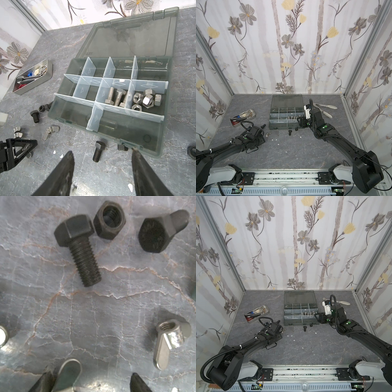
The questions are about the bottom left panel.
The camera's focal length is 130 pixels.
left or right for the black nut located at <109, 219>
Hmm, right.
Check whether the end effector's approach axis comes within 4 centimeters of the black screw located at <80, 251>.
No
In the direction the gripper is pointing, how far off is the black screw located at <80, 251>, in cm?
2.7 centimeters from the fingertips.
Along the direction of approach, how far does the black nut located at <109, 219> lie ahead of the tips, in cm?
5.4 centimeters along the approach axis.
